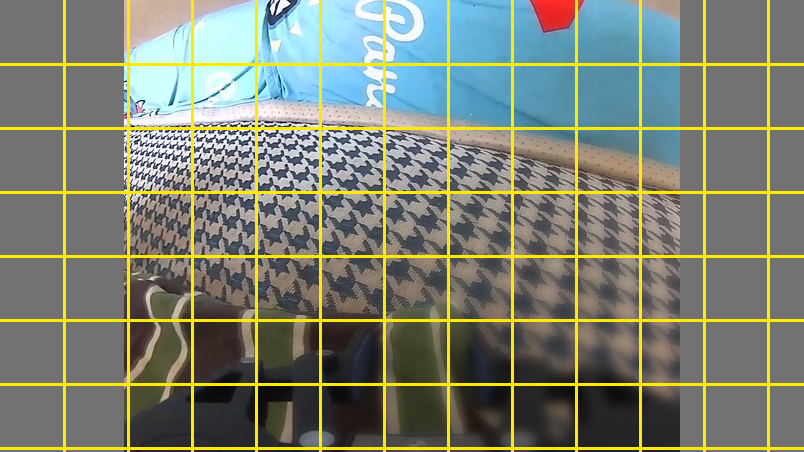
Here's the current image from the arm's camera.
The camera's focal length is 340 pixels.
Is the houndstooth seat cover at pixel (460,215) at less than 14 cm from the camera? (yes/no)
no
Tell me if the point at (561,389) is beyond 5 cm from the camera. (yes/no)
yes
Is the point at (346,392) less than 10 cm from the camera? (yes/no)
yes
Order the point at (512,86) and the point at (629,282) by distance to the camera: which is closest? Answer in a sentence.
Of the two, the point at (512,86) and the point at (629,282), the one nearest the camera is the point at (629,282).
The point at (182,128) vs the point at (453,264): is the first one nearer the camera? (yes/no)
no
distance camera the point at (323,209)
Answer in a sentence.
Seen from the camera, the point at (323,209) lies at a depth of 25.3 cm.
